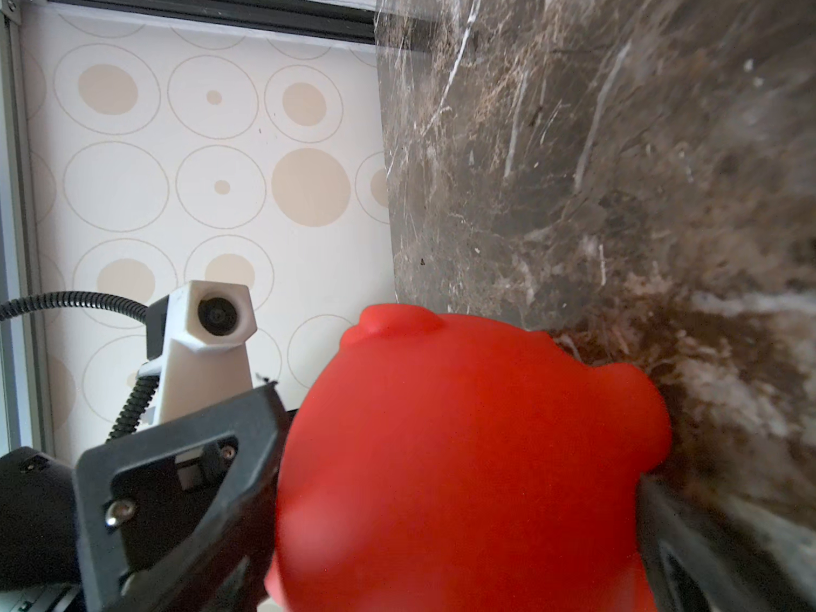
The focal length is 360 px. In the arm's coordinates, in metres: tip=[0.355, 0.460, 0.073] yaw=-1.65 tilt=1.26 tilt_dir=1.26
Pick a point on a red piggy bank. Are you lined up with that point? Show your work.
Red piggy bank: pixel (467, 457)
Spot straight below the gripper: (634, 451)
Error right in the image ≈ 0.011 m, ignoring height (the point only appears left of the landing spot because of the viewpoint)
Error up in the image ≈ 0.020 m
Image right, in the arm's axes = (cos(yaw), sin(yaw)) = (cos(-1.65), sin(-1.65)) = (-0.079, -0.997)
Image up, in the arm's axes = (-sin(yaw), cos(yaw)) = (0.997, -0.079)
Move = error right × image right + error up × image up = 0.011 × (-0.079, -0.997) + 0.020 × (0.997, -0.079) = (0.019, -0.013) m
New position = tip + move = (0.355, 0.460) + (0.019, -0.013) = (0.374, 0.447) m
Distance to move = √(0.019² + (-0.013)²) = 0.023 m
Lined up (within 0.02 m)? 0.023 ≥ 0.02, so no
